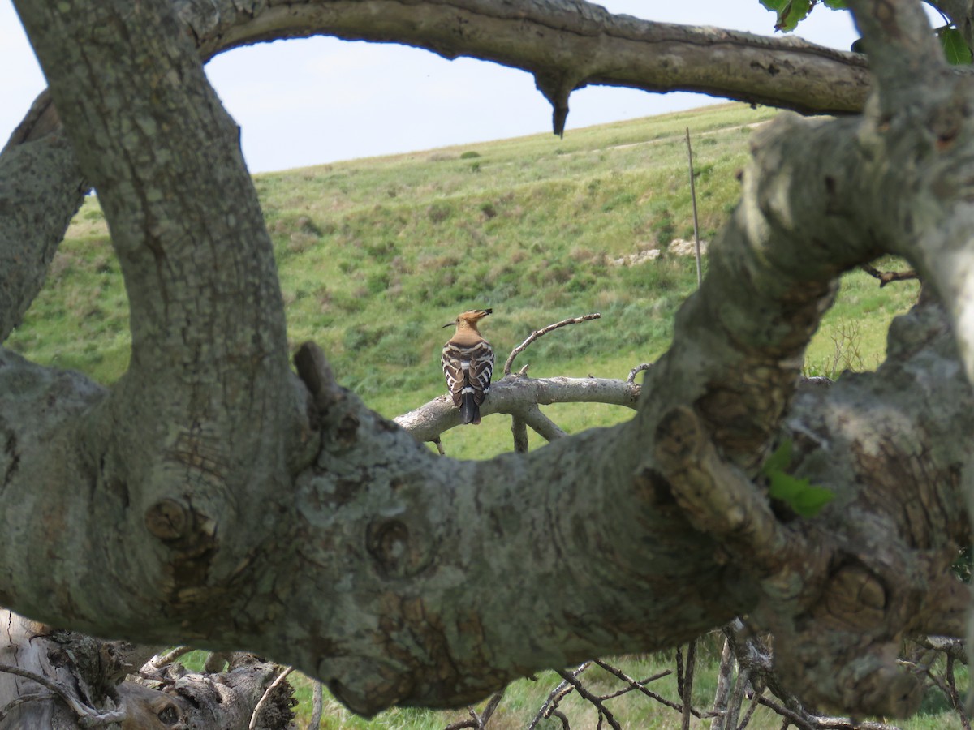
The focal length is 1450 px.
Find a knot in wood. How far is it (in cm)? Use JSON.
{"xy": [856, 598], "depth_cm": 139.3}
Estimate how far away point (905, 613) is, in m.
1.406
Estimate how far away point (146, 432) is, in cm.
148.0
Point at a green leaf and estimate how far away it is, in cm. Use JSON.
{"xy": [793, 485], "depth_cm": 140.6}
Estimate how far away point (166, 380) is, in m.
1.473
